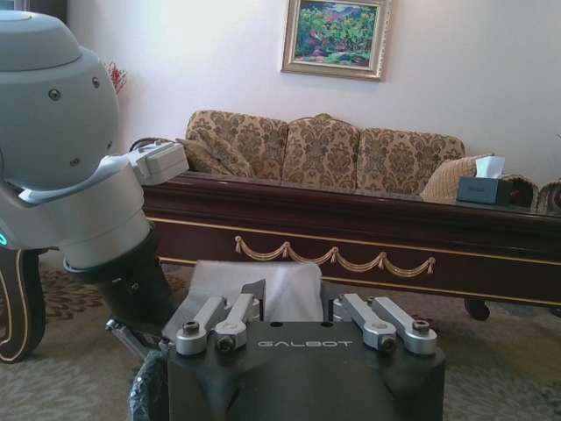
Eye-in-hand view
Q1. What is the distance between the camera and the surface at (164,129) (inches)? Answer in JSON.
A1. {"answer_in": 110.8}

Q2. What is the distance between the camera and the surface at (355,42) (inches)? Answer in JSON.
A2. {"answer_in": 104.5}

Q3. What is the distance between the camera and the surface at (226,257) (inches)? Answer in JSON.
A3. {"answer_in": 31.1}

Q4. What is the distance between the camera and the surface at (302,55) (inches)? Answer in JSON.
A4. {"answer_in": 106.0}

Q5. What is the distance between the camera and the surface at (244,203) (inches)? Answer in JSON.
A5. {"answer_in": 29.9}

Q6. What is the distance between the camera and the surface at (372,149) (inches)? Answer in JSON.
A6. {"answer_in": 95.9}

